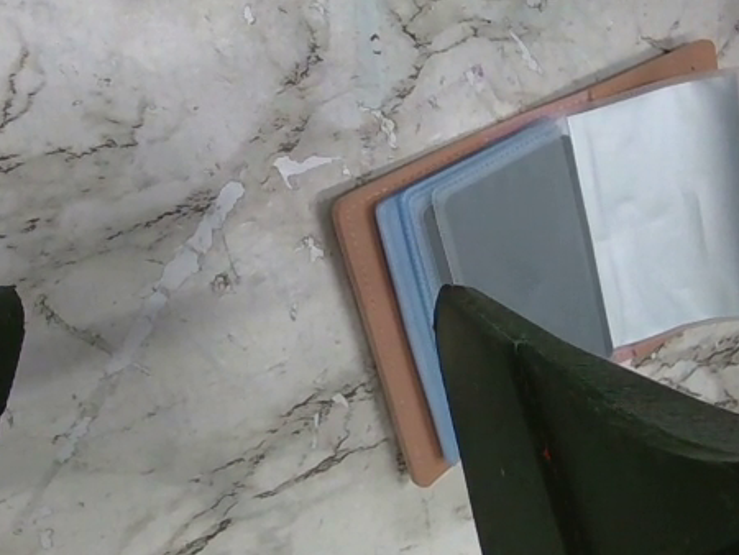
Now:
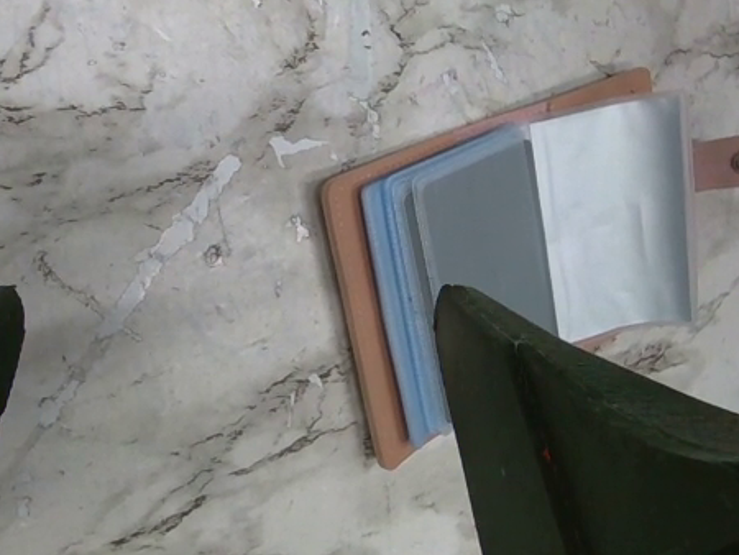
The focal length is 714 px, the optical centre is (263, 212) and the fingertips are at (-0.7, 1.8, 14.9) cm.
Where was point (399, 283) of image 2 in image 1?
[423, 298]
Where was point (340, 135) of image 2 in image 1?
[352, 148]
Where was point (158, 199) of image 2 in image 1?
[158, 233]
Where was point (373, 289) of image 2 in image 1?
[394, 306]
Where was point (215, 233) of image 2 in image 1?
[222, 262]
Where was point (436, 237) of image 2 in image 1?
[461, 247]
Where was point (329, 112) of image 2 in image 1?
[338, 126]
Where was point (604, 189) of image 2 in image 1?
[657, 179]
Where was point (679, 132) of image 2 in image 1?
[738, 113]
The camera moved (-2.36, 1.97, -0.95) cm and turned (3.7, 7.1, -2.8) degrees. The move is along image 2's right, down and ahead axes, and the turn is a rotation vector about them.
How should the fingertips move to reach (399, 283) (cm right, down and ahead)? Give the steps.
Same point in image 1: (423, 298)
Lens distortion: small
Corrected for the turn = (423, 298) rotated by (-3.7, -7.1, 2.8) degrees = (328, 349)
Shift in x = 328 - 399 = -71 px
Pixels from centre = 328 - 263 = 65 px
Depth = (focal length * move right - pixels from centre * move ahead) / shift = (714 * (-2.36) - 65 * (-0.95)) / (-71) = (-1685.04 - (-61.75)) / (-71) = -1623.29 / (-71) = 22.9 cm
Right of the camera = (x - centre x) * depth / focal length = (399 - 263) * 22.9 / 714 = 4.4 cm
Down from the camera = (y - centre y) * depth / focal length = (283 - 212) * 22.9 / 714 = 2.3 cm
From the fingertips = (right, down, depth) - fingertips = (4.4, 2.3, 22.9) - (-0.7, 1.8, 14.9) = (5.1, 0.5, 8.0) cm
Between the fingers? no
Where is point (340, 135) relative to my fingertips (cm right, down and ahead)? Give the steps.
Same point in image 1: (352, 148)
Lens distortion: small
Corrected for the turn = (352, 148) rotated by (-3.7, -7.1, 2.8) degrees = (265, 197)
Shift in x = 265 - 340 = -75 px
Pixels from centre = 265 - 263 = 2 px
Depth = (focal length * move right - pixels from centre * move ahead) / shift = (714 * (-2.36) - 2 * (-0.95)) / (-75) = (-1685.04 - (-1.9)) / (-75) = -1683.14 / (-75) = 22.4 cm
Right of the camera = (x - centre x) * depth / focal length = (340 - 263) * 22.4 / 714 = 2.4 cm
Down from the camera = (y - centre y) * depth / focal length = (135 - 212) * 22.4 / 714 = -2.4 cm
From the fingertips = (right, down, depth) - fingertips = (2.4, -2.4, 22.4) - (-0.7, 1.8, 14.9) = (3.1, -4.2, 7.5) cm
Between the fingers? no
